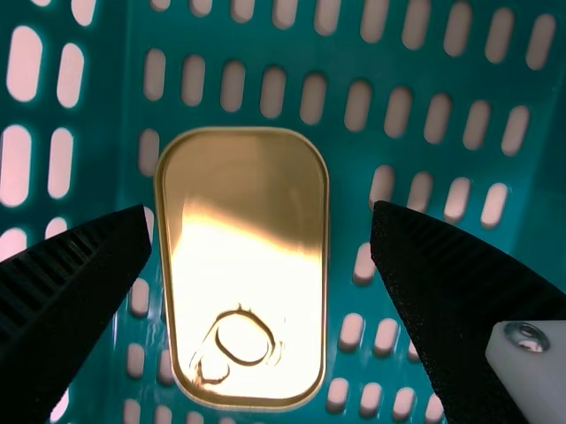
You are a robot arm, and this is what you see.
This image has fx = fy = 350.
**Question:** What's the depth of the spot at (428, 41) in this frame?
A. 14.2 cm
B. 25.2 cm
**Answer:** A. 14.2 cm

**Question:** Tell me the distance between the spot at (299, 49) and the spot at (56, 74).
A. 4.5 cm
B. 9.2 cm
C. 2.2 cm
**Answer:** B. 9.2 cm

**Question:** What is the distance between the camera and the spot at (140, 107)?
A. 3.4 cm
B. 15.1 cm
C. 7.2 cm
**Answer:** B. 15.1 cm

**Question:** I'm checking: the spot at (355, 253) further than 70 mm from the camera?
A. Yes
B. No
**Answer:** A. Yes

